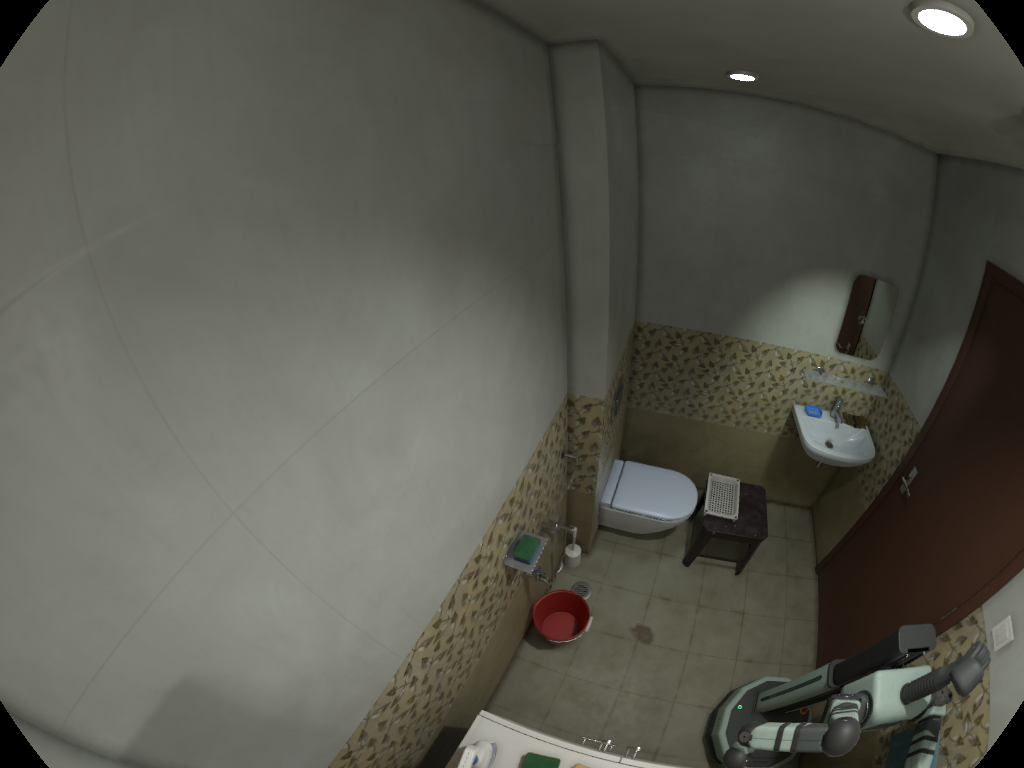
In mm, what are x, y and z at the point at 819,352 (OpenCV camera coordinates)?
(1642, -168, 1444)

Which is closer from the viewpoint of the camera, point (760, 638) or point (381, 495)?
point (381, 495)

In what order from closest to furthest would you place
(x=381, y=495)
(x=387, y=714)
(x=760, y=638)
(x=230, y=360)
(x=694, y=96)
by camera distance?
(x=230, y=360) → (x=381, y=495) → (x=387, y=714) → (x=694, y=96) → (x=760, y=638)

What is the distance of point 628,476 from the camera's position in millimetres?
2011

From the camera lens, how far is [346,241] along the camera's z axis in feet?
1.27

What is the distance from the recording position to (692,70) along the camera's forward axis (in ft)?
2.74

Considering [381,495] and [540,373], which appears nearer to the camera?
[381,495]

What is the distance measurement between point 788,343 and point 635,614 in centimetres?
169.6

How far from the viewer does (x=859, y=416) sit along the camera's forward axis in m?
1.45

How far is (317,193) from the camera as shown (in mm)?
329

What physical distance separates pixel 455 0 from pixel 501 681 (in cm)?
247.0

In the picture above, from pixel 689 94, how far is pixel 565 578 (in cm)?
261.2

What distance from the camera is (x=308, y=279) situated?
35.1cm

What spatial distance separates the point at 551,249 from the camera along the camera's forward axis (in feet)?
3.28

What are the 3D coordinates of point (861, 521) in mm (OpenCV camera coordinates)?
(1924, 757, 1227)

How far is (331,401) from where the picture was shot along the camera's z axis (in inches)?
16.38

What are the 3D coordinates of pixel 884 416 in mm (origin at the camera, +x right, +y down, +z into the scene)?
(2051, 179, 1235)

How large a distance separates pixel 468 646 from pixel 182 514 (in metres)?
1.05

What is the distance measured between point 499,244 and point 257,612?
30.45 inches

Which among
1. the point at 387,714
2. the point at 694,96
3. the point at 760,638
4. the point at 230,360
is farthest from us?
the point at 760,638

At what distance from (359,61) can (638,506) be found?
207.0cm

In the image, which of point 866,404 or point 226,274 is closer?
point 226,274

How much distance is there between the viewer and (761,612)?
1472 mm
